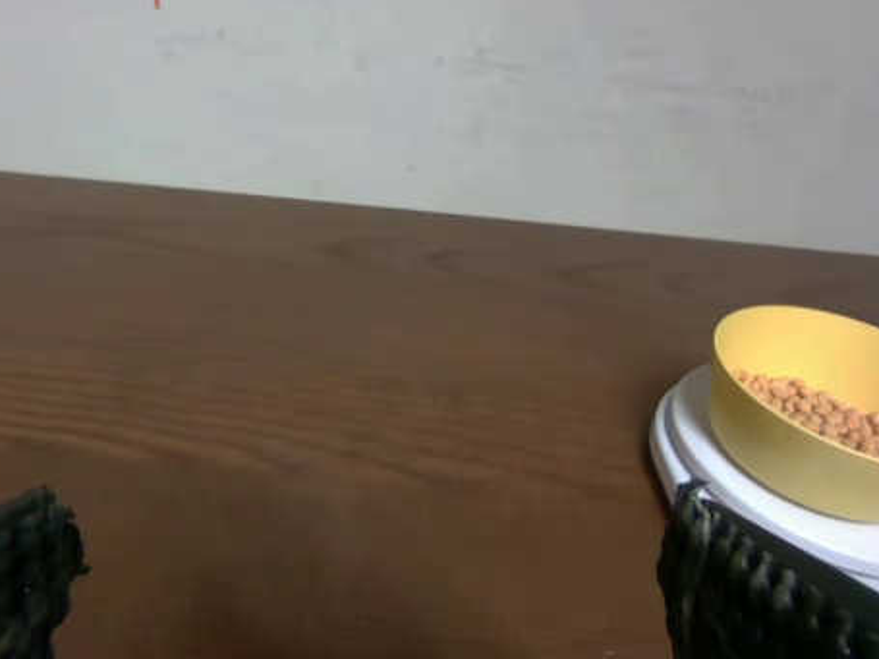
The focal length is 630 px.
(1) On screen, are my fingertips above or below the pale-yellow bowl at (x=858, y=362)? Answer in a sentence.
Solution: The fingertips appear below the pale-yellow bowl at (x=858, y=362) in the photo.
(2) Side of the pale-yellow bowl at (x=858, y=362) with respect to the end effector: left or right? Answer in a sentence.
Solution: The side of the gripper that the pale-yellow bowl at (x=858, y=362) is on is the right.
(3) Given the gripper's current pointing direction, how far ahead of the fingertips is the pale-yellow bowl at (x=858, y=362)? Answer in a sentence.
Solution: Projected onto the approach axis, the distance from the fingertips to the pale-yellow bowl at (x=858, y=362) comes to 8.3 in.
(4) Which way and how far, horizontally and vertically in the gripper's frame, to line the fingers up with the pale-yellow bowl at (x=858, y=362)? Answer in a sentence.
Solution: The alignment correction needed for the pale-yellow bowl at (x=858, y=362) in the gripper frame is 9.9 in to the right and 3.7 in down.
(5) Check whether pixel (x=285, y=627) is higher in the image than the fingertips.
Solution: No.
